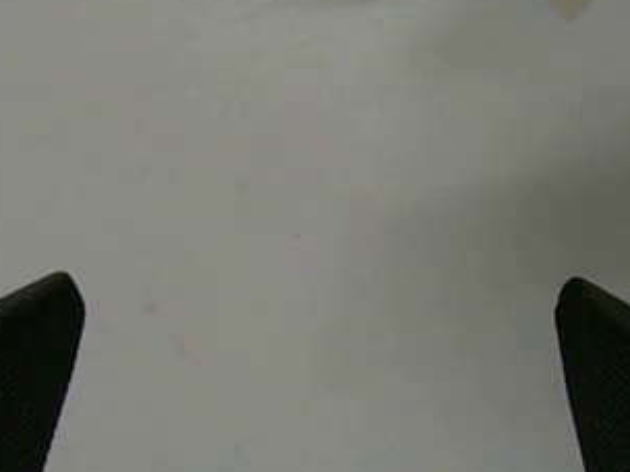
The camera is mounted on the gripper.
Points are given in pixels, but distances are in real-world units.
[request] How far would I have to move to get from the point at (36, 67) to the point at (63, 131) in a straight line?
[reply] approx 2.8 cm
[request] Find the distance between the point at (36, 67) and the camera.
[reply] About 32.9 cm from the camera.
[request] depth of the point at (63, 131)
[reply] I'd estimate 33.5 cm.
